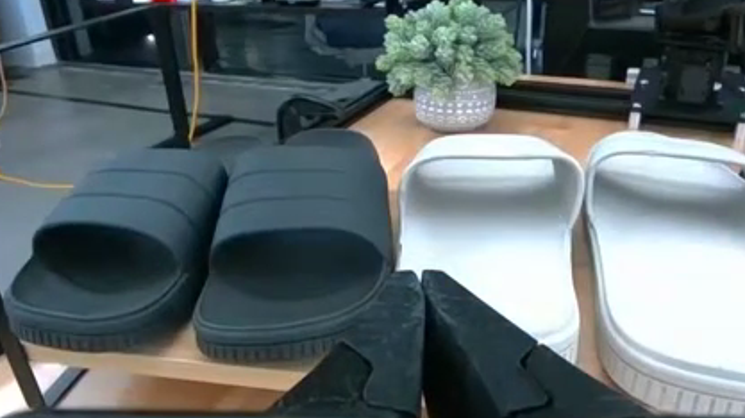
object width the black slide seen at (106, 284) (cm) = 8
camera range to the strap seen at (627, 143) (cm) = 35
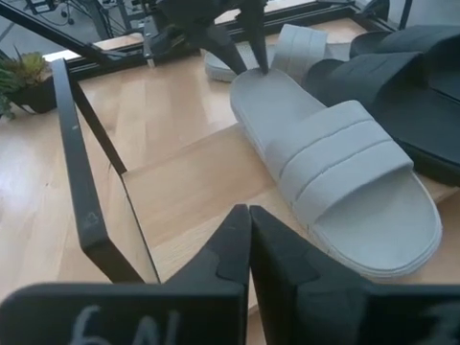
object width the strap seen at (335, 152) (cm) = 9
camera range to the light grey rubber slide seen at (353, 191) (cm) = 22
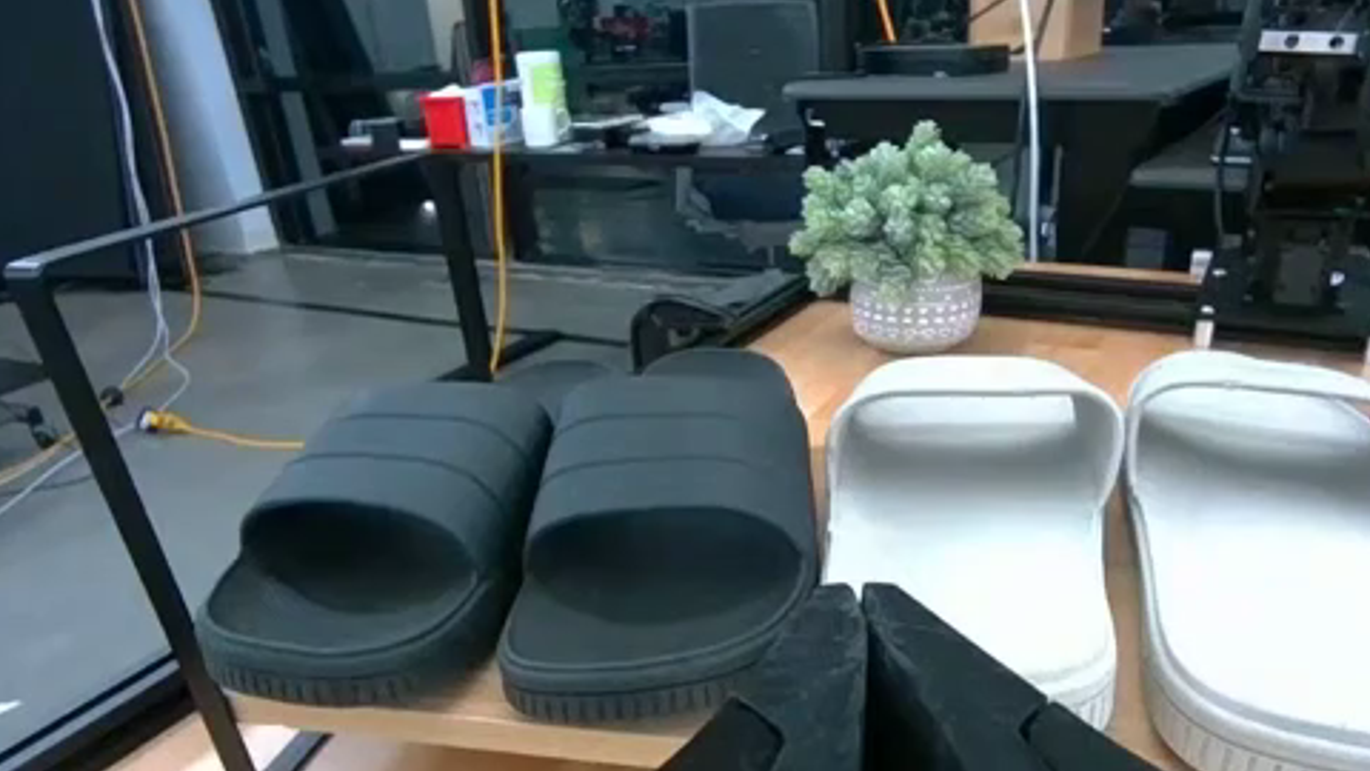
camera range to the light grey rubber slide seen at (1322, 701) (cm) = 23
